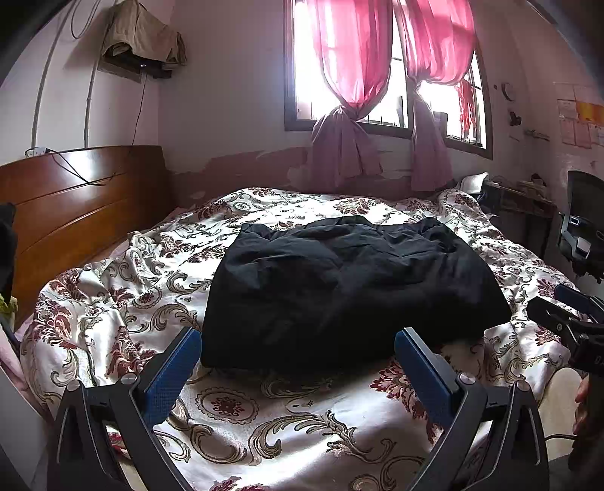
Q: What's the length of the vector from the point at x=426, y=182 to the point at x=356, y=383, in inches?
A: The straight-line distance between the point at x=426, y=182 and the point at x=356, y=383 is 67.8 in.
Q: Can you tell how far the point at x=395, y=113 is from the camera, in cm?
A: From the viewpoint of this photo, the point at x=395, y=113 is 146.0 cm away.
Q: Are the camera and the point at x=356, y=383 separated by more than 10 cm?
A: yep
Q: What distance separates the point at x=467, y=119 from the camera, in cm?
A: From where the picture was taken, the point at x=467, y=119 is about 143.1 cm away.
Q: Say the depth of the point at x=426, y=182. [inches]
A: The estimated depth of the point at x=426, y=182 from the camera is 59.7 in.
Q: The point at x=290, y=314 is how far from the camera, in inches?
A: From the viewpoint of this photo, the point at x=290, y=314 is 12.2 in away.
